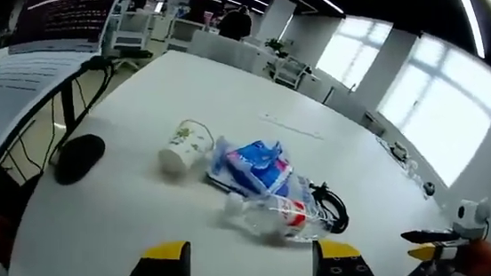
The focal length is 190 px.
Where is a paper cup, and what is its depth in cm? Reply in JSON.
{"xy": [182, 146], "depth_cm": 25.8}
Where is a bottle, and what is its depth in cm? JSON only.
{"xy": [269, 214], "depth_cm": 24.8}
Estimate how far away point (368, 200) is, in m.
0.49
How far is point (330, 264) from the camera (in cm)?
7.5
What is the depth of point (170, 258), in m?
0.08
